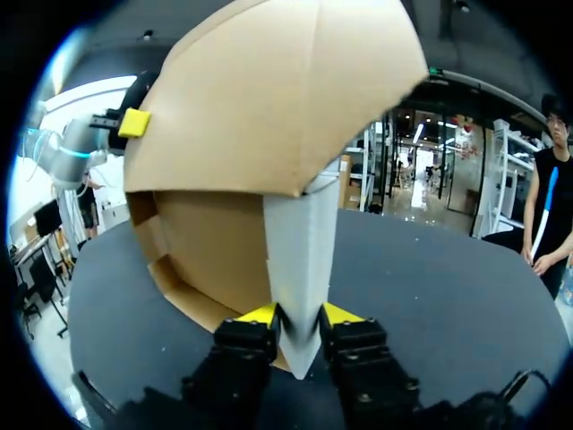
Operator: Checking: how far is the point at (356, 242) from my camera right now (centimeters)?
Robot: 34.6 cm
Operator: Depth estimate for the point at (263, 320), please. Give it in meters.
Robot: 0.078 m
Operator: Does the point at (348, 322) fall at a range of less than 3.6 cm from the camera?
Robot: no
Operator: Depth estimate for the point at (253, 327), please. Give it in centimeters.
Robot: 7.0 cm
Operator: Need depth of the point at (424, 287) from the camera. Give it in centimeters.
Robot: 20.8 cm
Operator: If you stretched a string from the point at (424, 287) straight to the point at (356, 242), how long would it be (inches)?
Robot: 6.4 in
